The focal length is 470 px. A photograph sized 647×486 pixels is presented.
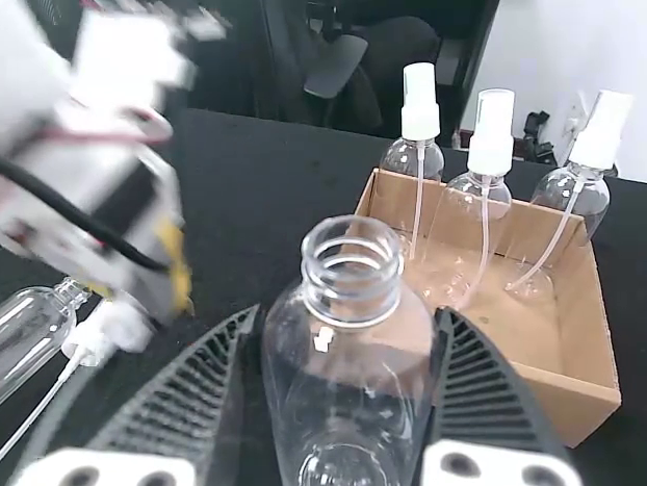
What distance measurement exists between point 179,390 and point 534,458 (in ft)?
0.213

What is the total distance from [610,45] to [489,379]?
1315 mm

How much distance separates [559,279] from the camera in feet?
1.100

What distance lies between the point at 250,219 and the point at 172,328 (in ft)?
0.350

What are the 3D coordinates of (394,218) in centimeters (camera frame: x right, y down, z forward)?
(5.1, -1.8, 33.7)

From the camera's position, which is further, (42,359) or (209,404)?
(42,359)

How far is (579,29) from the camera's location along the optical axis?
50.75 inches

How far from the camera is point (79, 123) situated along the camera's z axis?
0.153 metres

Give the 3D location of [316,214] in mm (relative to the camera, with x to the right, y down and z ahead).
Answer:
(-5, -22, 371)

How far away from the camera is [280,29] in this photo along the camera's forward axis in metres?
0.721

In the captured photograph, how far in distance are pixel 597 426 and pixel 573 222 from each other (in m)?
0.126

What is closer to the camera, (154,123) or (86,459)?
(86,459)

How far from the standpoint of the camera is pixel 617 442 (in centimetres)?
26.8

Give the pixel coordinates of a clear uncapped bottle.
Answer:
[346,356]

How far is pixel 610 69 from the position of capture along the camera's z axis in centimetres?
112.8

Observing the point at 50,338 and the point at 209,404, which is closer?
the point at 209,404

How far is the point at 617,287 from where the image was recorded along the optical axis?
1.148 ft

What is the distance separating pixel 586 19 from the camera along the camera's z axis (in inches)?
49.43
